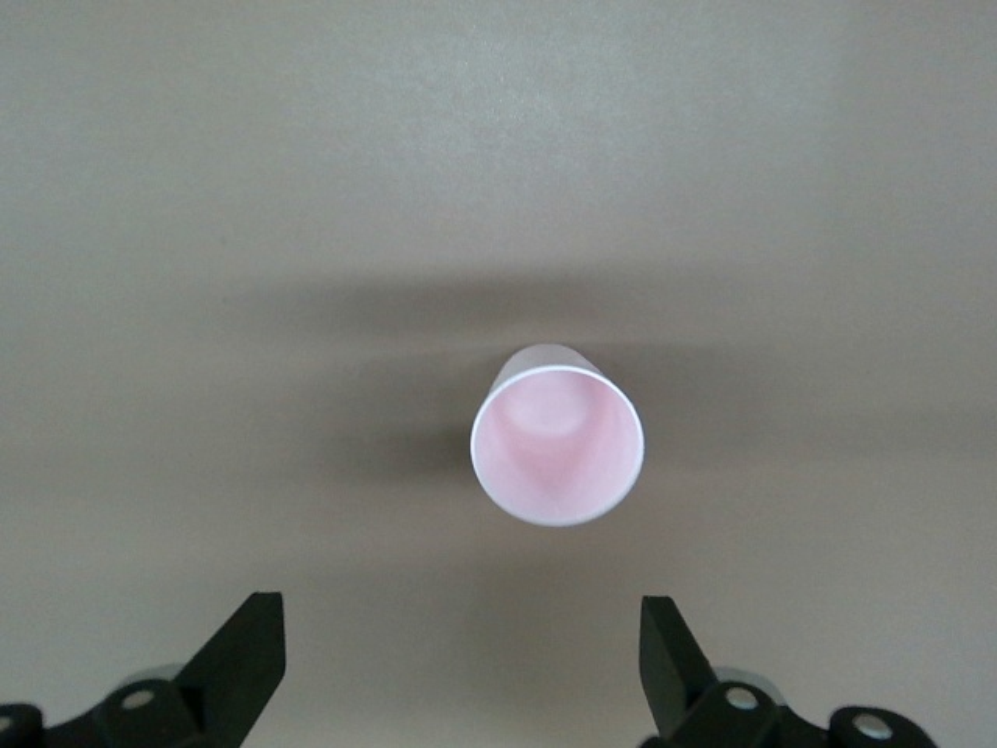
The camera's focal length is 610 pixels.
Distance from the fingertips to the pink cup: 7.3 inches.
